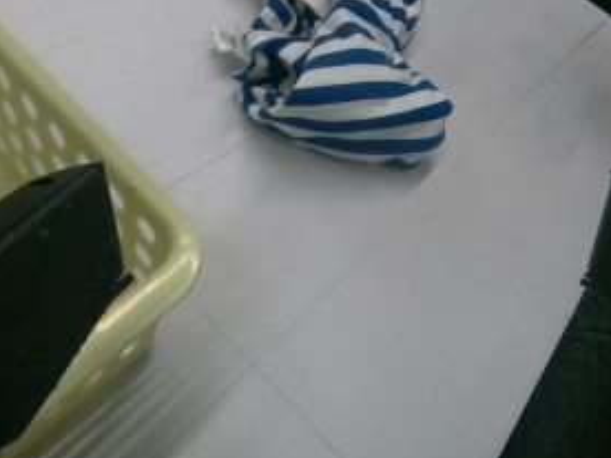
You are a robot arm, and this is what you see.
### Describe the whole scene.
A pale surface with thin tile lines fills most of the view, with a crumpled blue-and-white striped cloth at the top. A pale yellow basket with holes in its sides is at the left. Dark gripper parts come in from the left and right edges.

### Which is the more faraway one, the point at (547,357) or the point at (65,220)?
point at (547,357)

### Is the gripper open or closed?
It looks open.

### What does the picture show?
A blue-and-white striped cloth lies crumpled on a pale tiled surface near a yellow plastic basket, with dark gripper parts at the sides.

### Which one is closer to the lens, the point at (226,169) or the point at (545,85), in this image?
point at (226,169)

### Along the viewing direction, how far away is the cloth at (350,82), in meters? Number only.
0.240

